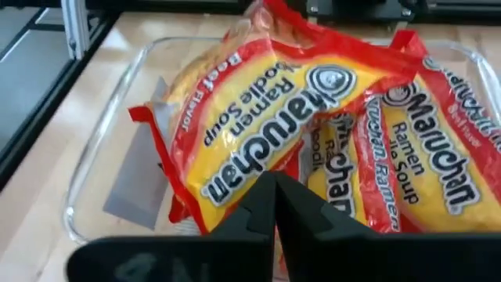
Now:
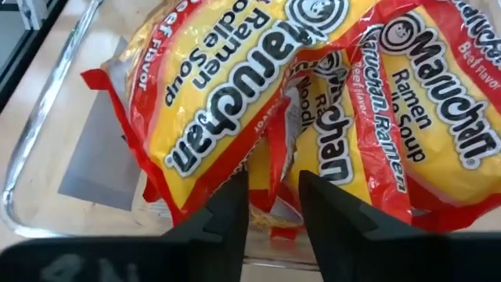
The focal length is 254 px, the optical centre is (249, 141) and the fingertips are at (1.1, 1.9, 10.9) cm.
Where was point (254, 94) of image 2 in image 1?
[278, 144]
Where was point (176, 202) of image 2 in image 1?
[207, 226]
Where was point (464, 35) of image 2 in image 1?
[452, 99]
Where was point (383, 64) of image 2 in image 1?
[385, 117]
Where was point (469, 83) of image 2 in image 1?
[456, 140]
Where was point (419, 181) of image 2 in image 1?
[412, 221]
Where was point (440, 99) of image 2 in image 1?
[432, 151]
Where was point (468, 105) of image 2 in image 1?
[455, 158]
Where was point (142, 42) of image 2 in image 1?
[186, 91]
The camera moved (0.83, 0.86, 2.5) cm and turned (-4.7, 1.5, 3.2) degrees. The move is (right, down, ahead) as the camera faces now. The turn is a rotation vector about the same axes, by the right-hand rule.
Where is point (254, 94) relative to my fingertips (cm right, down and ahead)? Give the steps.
In image 1: (278, 144)
Lens distortion: small
With the camera's turn undone = (278, 144) rotated by (4.7, -1.5, -3.2) degrees = (271, 122)
Parallax in y = 122 - 94 = 28 px
Pixels from centre = 122 - 141 = -19 px
Depth = (focal length · move down - pixels from centre · move ahead) / parallax = (254 · 0.86 - (-19) · 2.5) / 28 = (218.44 - (-47.5)) / 28 = 265.94 / 28 = 9.5 cm
Right of the camera = (x - centre x) · depth / focal length = (254 - 249) · 9.5 / 254 = 0.2 cm
Down from the camera = (y - centre y) · depth / focal length = (94 - 141) · 9.5 / 254 = -1.8 cm
From the fingertips = (right, down, depth) - fingertips = (0.2, -1.8, 9.5) - (1.1, 1.9, 10.9) = (-0.9, -3.7, -1.4) cm
Would the fingertips close on that exact spot? no
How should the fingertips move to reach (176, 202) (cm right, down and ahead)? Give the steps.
In image 1: (207, 226)
Lens distortion: small
With the camera's turn undone = (207, 226) rotated by (4.7, -1.5, -3.2) degrees = (205, 206)
Parallax in x = 205 - 176 = 29 px
Pixels from centre = 205 - 249 = -44 px
Depth = (focal length · move right - pixels from centre · move ahead) / parallax = (254 · 0.83 - (-44) · 2.5) / 29 = (210.82 - (-110)) / 29 = 320.82 / 29 = 11.1 cm
Right of the camera = (x - centre x) · depth / focal length = (176 - 249) · 11.1 / 254 = -3.2 cm
Down from the camera = (y - centre y) · depth / focal length = (202 - 141) · 11.1 / 254 = 2.7 cm
From the fingertips = (right, down, depth) - fingertips = (-3.2, 2.7, 11.1) - (1.1, 1.9, 10.9) = (-4.3, 0.8, 0.2) cm
Would the fingertips close on that exact spot? maybe
